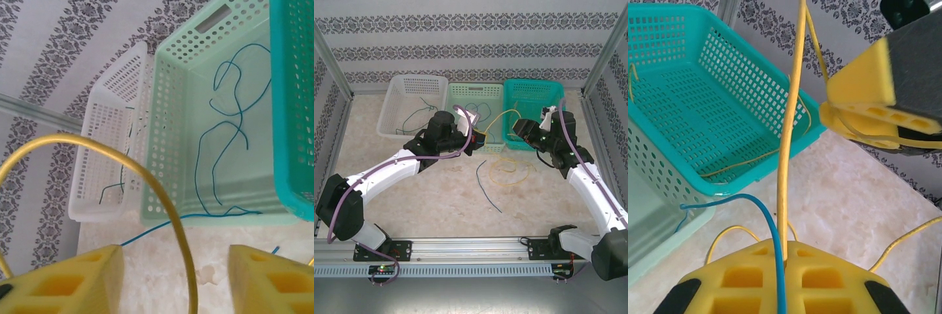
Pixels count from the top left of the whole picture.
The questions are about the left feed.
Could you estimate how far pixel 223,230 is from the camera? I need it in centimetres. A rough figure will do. Close to 37 centimetres.
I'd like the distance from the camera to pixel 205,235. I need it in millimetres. It's 392 millimetres away.
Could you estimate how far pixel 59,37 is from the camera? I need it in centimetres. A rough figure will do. It's about 58 centimetres away.
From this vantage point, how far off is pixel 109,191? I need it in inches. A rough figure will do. Depth: 25 inches.
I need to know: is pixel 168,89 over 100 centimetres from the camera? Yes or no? No
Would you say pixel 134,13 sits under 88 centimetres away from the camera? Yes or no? Yes
